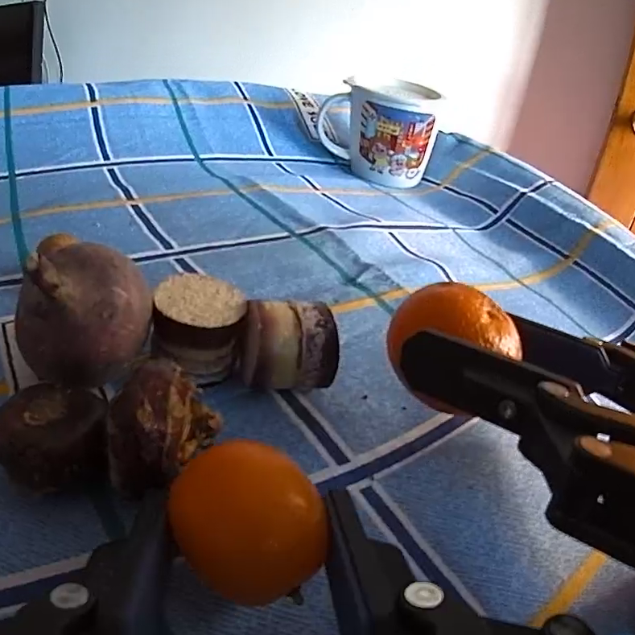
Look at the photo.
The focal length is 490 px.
Question: Could you tell me whether the smooth orange would fit into a gap 3 in wide?
Answer: yes

Question: Where along the depth axis is the smooth orange, counting from the camera? In inches, please.
Answer: about 3.8 in

